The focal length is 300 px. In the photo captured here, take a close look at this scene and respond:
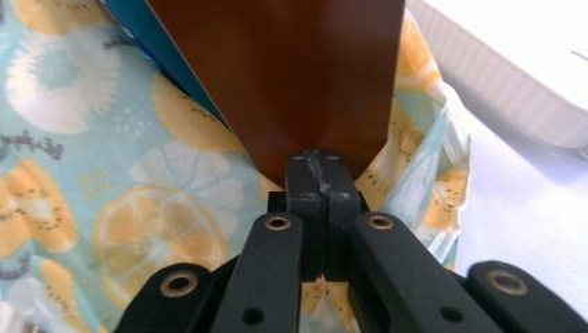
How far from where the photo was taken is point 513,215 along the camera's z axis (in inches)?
6.37

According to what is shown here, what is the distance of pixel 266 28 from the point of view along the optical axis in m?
0.081

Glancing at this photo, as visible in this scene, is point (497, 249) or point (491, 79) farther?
point (491, 79)

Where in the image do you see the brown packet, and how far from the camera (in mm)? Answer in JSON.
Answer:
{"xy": [278, 77], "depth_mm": 93}

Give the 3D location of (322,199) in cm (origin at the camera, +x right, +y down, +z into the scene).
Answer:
(0.8, 0.9, 7.9)

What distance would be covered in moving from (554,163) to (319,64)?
0.542 feet

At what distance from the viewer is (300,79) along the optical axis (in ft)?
0.311

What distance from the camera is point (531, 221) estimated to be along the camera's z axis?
15.9 cm

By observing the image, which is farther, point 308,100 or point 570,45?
point 570,45

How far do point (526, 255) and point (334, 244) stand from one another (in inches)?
5.21

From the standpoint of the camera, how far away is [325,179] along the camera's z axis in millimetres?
86

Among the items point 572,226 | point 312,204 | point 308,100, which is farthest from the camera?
point 572,226

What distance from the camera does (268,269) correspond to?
0.188ft

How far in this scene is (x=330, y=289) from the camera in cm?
8.6

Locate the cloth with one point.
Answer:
(160, 208)

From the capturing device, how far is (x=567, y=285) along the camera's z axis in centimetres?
14.3

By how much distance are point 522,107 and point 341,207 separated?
0.528 ft

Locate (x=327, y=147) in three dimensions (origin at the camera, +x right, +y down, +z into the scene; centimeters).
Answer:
(1.2, -0.6, 10.2)

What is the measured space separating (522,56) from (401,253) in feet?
0.722
